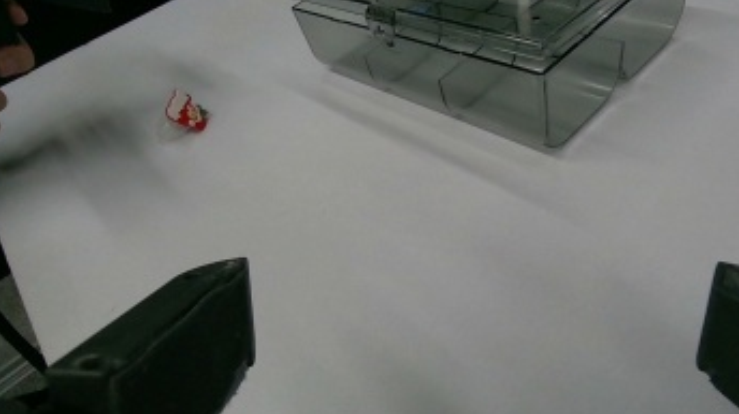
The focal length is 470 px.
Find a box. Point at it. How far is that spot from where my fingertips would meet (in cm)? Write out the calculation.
Where the fingertips would meet: at (463, 265), depth ≈ 11.2 cm
Box: at (512, 52), depth ≈ 18.3 cm
Forward = object depth - fingertip depth = 18.3 - 11.2 = 7.1 cm
Right of the fingertips ≈ 2.5 cm
Down from the fingertips ≈ -8.0 cm
Straight-line distance = sqrt(forward^2 + right^2 + down^2) = sqrt(7.1^2 + 2.5^2 + (-8.0)^2) = 11.0 cm
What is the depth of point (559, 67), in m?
0.179
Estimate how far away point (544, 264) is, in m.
0.176
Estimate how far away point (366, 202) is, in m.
0.222
